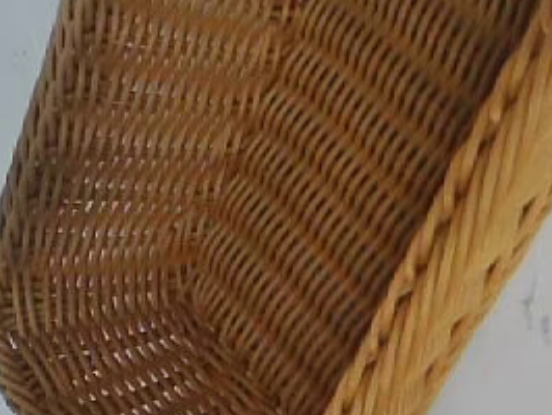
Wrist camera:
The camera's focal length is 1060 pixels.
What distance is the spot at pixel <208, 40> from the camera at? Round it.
0.40 meters
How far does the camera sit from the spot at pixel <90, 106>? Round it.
0.39 meters
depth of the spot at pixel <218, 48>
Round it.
0.40 meters
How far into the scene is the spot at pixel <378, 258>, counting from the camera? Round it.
0.37 meters
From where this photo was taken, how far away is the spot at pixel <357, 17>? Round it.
0.38 meters
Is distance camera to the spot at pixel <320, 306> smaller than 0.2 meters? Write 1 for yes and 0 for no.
0
